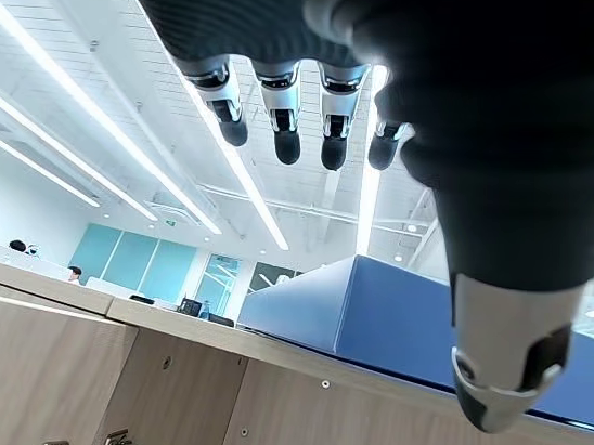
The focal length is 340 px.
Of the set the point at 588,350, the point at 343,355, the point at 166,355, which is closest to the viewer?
the point at 343,355

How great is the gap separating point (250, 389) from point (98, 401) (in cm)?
33.1

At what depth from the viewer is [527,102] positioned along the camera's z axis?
0.165 feet

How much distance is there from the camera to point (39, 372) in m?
0.209

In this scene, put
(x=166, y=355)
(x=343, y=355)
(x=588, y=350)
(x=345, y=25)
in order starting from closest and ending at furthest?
(x=345, y=25)
(x=343, y=355)
(x=588, y=350)
(x=166, y=355)

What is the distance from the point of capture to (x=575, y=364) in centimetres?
15.9

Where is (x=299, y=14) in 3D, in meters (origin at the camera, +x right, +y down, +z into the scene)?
(0.001, -0.043, 0.073)

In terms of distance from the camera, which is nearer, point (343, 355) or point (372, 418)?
point (343, 355)

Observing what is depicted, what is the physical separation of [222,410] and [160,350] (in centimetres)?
23.8

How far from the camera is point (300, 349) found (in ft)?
0.725

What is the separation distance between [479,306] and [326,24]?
67mm

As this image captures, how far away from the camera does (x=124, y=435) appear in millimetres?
265

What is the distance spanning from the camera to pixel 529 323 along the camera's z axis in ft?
0.225

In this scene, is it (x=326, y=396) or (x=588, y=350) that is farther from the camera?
(x=326, y=396)

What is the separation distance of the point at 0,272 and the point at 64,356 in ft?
0.497

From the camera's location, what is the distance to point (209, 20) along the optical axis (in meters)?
0.079

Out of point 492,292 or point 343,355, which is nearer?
point 492,292

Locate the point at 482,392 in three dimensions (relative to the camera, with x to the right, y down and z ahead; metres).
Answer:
(0.046, 0.042, 0.080)

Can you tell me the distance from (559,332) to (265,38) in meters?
0.092

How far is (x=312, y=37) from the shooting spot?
0.081 meters

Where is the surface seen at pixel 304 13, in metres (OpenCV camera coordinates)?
(0.002, -0.042, 0.072)

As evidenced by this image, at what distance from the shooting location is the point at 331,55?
3.47 inches
